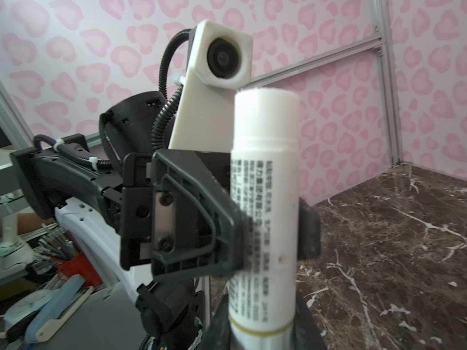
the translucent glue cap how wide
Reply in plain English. 2.0 centimeters or so.
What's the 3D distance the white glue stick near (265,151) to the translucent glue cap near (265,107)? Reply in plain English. Straight line: 1.3 centimeters.
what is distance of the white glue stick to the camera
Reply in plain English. Maybe 6.5 centimeters.
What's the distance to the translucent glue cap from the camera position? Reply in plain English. The camera is 6.6 centimeters from the translucent glue cap.
